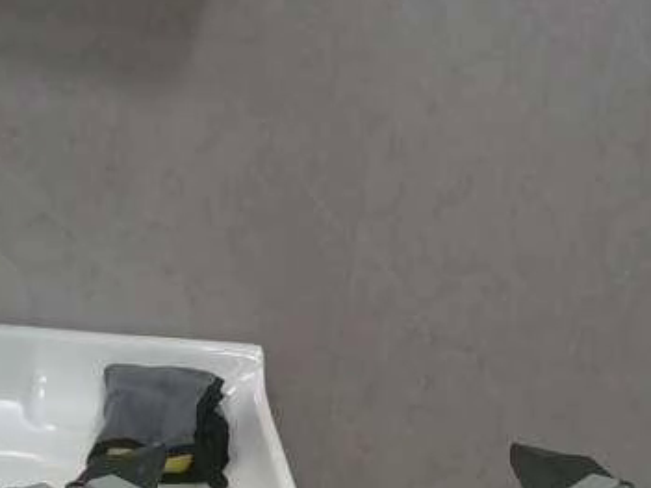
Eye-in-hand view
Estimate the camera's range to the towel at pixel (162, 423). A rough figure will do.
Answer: Roughly 57 cm.
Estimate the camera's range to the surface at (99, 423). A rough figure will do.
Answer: Roughly 64 cm.
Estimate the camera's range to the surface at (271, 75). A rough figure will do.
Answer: Roughly 70 cm.
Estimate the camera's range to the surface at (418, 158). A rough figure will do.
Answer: Roughly 75 cm.
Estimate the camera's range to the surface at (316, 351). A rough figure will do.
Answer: Roughly 77 cm.
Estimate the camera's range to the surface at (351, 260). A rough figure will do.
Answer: Roughly 76 cm.
